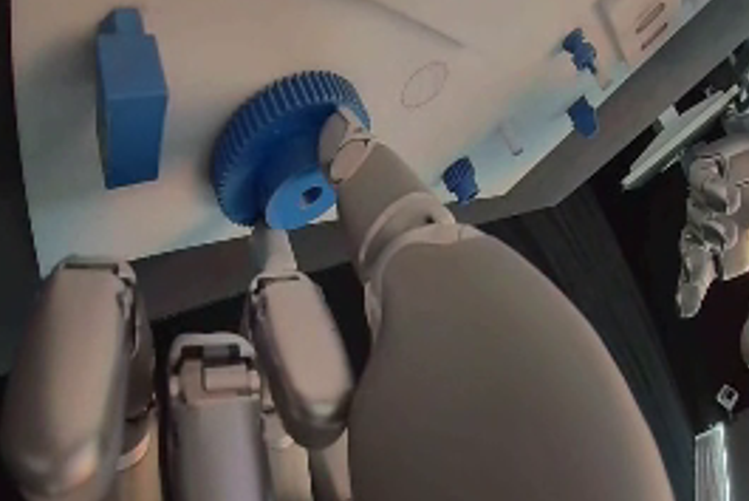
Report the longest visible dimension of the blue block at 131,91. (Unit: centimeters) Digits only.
3.0

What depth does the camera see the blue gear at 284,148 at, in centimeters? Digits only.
11.7

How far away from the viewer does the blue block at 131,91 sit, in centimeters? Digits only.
5.7

